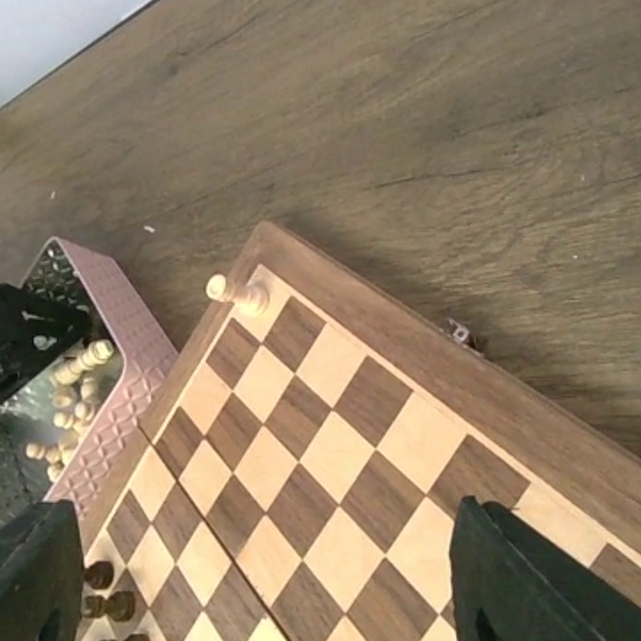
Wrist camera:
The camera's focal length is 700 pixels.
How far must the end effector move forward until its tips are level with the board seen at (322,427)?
Roughly 19.0 centimeters.
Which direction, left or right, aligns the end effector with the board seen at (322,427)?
Going by the photo, right.
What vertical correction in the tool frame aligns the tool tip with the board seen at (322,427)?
It's 11.9 centimeters down.
